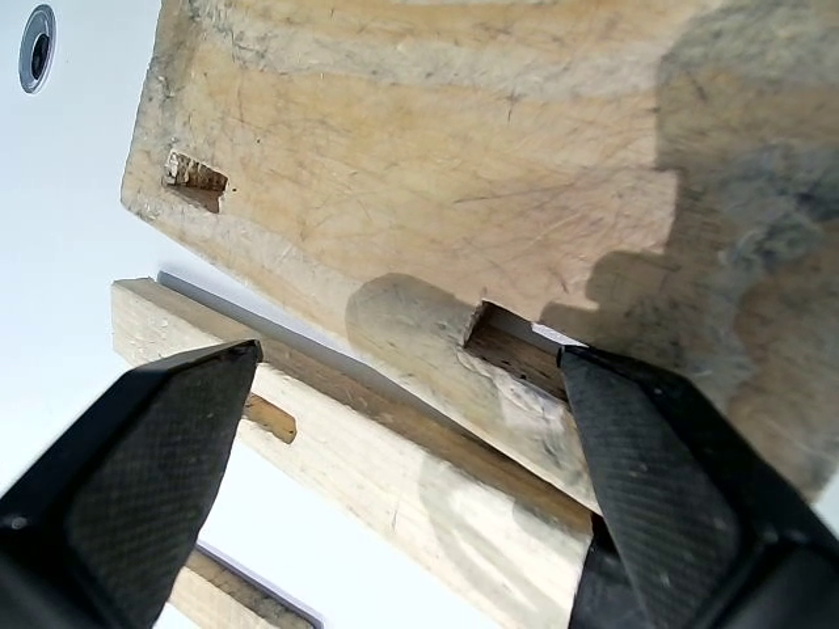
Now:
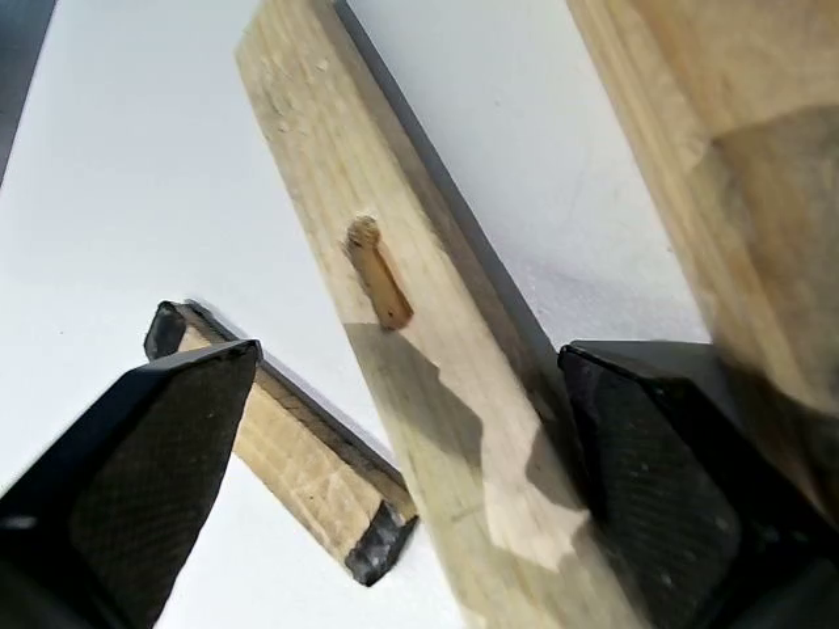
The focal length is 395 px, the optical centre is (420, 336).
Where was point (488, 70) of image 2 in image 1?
[227, 294]
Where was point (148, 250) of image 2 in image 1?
hidden
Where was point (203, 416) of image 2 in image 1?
on the gripper
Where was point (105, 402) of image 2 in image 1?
on the gripper
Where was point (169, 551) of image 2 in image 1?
on the gripper
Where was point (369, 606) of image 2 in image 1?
out of view
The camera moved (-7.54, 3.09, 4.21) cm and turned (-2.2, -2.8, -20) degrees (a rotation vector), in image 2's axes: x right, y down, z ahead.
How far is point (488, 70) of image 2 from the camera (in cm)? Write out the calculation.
Same point in image 1: (227, 294)
Lens distortion: small
Without the rotation = (227, 294) rotated by (2.2, 2.8, 20) degrees = (277, 220)
Disparity in x = 277 - 488 = -211 px
Pixels from centre = 277 - 420 = -143 px
Depth = (focal length * move right - pixels from centre * move ahead) / disparity = (395 * (-7.54) - (-143) * 4.21) / (-211) = (-2978.3 - (-602.03)) / (-211) = -2376.27 / (-211) = 11.3 cm
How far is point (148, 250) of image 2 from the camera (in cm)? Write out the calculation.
Same point in image 1: hidden, so can't triangulate
Depth ~ 18.0 cm
